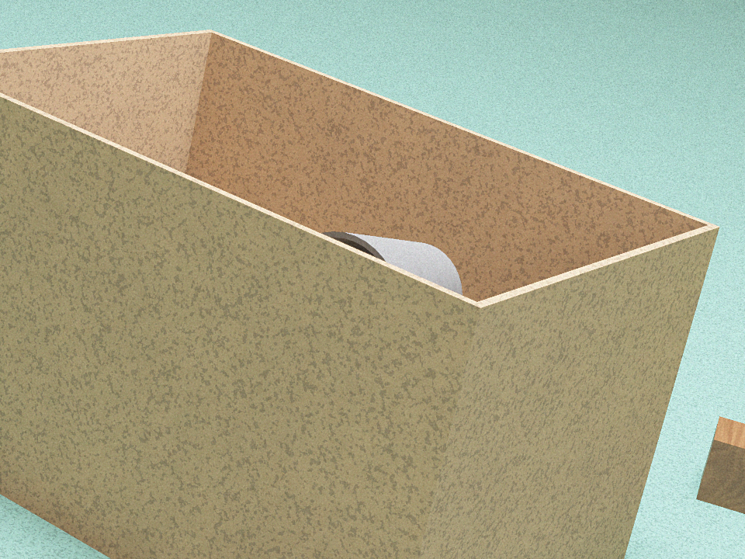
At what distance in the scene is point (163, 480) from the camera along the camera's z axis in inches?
39.73

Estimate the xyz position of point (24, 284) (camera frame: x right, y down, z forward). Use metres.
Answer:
(-0.188, 0.003, 1.044)

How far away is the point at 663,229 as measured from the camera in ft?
3.622

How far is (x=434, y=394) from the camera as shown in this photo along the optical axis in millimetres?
901

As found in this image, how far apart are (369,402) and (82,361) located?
0.186 metres

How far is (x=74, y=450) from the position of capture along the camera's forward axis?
104.3 centimetres

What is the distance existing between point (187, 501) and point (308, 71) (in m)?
0.340

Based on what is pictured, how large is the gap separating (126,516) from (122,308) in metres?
0.114

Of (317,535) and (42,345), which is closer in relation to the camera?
(317,535)

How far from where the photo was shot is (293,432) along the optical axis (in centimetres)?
95.4

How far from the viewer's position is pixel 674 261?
105.2 centimetres

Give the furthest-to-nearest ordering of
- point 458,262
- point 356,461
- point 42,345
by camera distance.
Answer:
1. point 458,262
2. point 42,345
3. point 356,461

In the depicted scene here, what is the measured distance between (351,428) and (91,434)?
0.568 ft

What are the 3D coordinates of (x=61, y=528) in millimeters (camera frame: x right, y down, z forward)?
(-171, 137, 1058)

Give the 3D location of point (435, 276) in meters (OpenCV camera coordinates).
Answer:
(0.032, -0.001, 0.989)

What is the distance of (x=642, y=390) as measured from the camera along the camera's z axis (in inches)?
42.70

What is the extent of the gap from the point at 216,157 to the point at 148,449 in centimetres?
32.1

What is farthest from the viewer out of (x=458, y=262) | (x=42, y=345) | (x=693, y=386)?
(x=693, y=386)

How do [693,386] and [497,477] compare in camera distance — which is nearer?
[497,477]

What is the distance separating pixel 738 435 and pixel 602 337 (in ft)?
0.997

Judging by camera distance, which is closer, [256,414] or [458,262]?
[256,414]

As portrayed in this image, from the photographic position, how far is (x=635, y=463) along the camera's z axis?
1.117 meters

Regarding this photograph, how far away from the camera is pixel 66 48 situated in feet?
3.796
